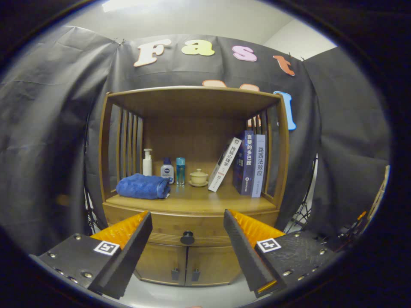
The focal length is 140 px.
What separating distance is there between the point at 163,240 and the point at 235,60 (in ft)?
3.825

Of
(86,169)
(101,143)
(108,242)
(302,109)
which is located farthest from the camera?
(302,109)

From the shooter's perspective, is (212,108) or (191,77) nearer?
(212,108)

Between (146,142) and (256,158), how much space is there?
20.45 inches

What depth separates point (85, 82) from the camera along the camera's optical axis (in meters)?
0.468

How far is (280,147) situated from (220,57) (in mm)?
827

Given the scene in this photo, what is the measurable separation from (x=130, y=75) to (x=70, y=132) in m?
0.555

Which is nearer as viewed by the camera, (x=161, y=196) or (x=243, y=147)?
(x=161, y=196)

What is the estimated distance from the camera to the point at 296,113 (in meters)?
0.795

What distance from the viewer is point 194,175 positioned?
0.581 meters

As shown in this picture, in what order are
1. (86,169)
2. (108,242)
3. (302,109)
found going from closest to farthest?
(108,242) → (86,169) → (302,109)

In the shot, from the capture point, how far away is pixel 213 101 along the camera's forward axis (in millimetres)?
441

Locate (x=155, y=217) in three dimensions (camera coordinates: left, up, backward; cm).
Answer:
(12.5, -18.9, -31.1)

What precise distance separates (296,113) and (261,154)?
2.147 feet

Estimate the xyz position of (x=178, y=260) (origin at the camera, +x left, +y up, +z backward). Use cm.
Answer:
(7.2, -38.7, -31.3)

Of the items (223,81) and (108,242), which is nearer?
(108,242)

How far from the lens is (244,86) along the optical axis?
75.3 cm

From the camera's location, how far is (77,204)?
0.473 meters

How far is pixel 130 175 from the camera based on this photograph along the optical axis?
518mm

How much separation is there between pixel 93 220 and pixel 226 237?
2.904ft

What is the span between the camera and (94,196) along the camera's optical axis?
1.965 feet

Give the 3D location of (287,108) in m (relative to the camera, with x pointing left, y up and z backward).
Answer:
(-0.567, 0.356, -0.788)

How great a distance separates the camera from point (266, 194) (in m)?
0.438
